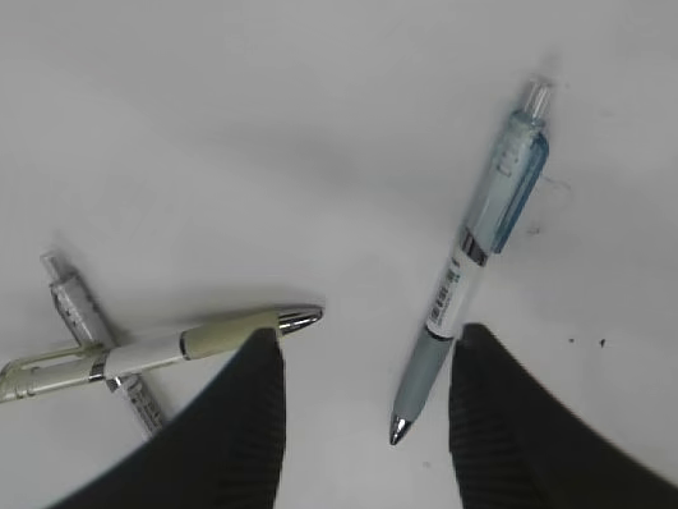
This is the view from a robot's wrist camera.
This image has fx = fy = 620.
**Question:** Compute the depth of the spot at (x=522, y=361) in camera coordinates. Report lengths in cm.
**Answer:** 23 cm

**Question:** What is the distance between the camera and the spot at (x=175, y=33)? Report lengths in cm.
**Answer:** 22 cm

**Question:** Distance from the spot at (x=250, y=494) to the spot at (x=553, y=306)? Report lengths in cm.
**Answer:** 16 cm

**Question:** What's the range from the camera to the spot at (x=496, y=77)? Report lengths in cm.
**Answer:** 20 cm

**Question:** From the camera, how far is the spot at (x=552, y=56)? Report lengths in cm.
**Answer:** 19 cm

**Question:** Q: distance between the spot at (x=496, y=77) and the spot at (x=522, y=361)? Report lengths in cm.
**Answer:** 11 cm

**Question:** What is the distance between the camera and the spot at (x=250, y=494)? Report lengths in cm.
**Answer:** 10 cm

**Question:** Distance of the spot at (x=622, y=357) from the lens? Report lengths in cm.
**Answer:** 22 cm

